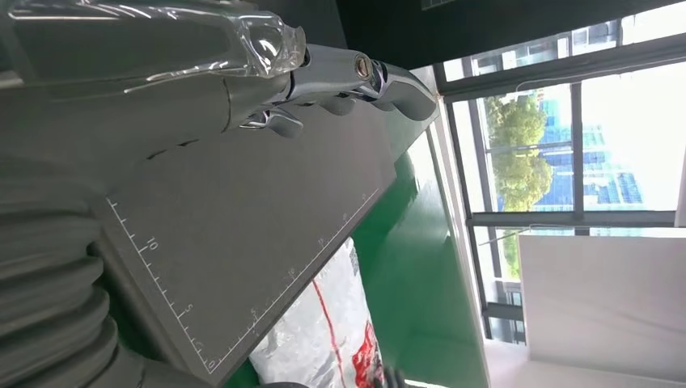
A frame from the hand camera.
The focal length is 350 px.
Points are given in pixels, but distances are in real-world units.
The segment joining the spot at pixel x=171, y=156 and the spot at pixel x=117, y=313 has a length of 9 cm.
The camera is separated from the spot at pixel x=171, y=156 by 21 cm.
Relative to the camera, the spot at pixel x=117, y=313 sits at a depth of 19 cm.
